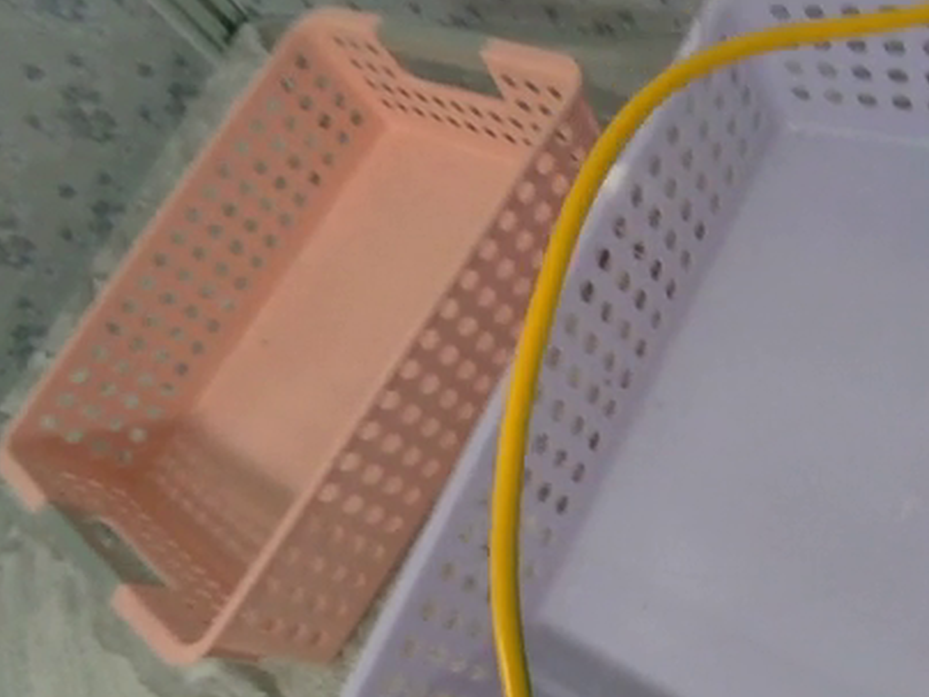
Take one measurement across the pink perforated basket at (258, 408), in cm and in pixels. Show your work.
Actual span ≈ 29.4 cm
Opposite edges: (124, 612), (511, 44)
Span in pixels = sqrt((511 - 124)^2 + (612 - 44)^2) = 687 px
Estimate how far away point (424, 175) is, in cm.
51.4
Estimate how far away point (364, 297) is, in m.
0.497
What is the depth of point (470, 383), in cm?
39.7
